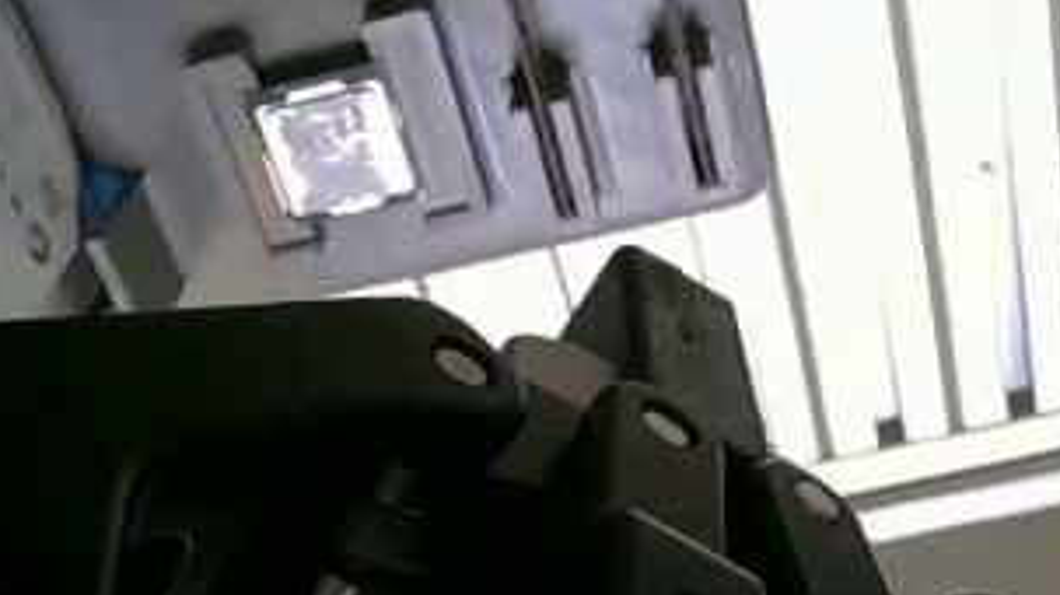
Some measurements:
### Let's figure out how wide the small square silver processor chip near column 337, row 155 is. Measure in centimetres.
About 3.4 centimetres

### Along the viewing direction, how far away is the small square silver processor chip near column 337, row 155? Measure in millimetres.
About 347 millimetres

